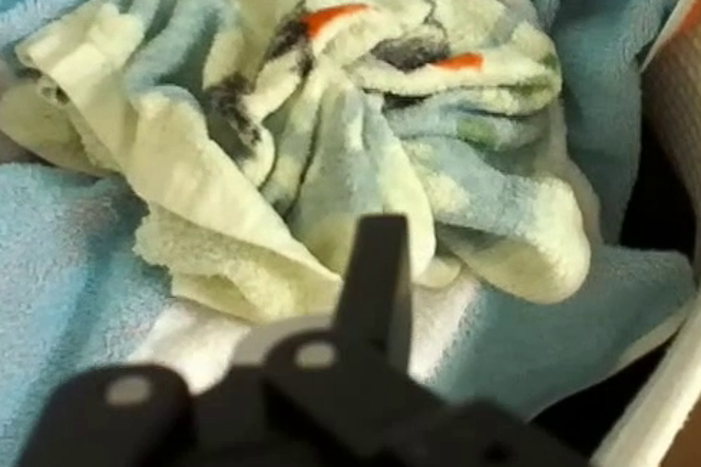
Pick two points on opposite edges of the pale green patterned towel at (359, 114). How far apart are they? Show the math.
True size: about 20.9 cm
Opposite edges: (14, 139), (556, 101)
Size in the image = sqrt((556 - 14)^2 + (139 - 101)^2) = 543 px
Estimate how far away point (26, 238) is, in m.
0.35
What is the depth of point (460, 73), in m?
0.41
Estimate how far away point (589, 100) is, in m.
0.47
